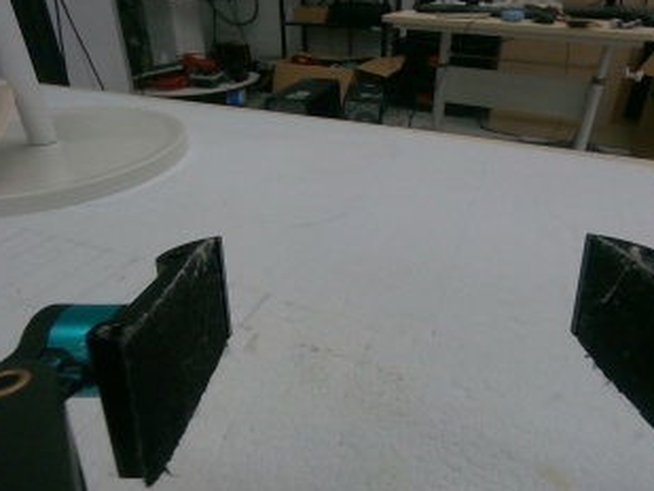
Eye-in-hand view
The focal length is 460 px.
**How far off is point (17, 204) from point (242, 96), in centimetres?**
about 286.3 centimetres

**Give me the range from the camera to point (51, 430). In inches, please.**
about 2.0 inches

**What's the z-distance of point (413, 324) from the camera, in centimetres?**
about 19.5 centimetres

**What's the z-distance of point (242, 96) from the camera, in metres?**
about 2.970 metres

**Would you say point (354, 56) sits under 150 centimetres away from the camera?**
no

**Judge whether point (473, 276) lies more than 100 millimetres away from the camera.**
yes

